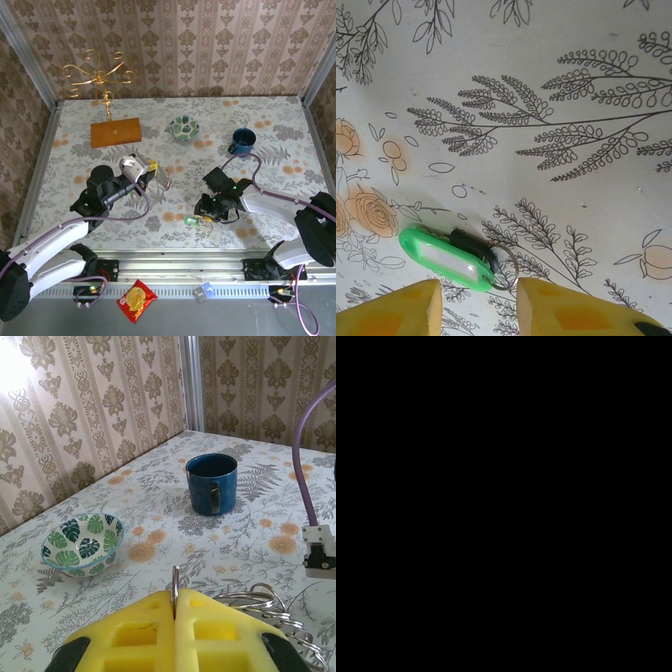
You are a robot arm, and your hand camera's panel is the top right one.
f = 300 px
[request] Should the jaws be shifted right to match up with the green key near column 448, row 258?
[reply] no
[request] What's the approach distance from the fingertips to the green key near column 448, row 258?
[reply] 30 mm
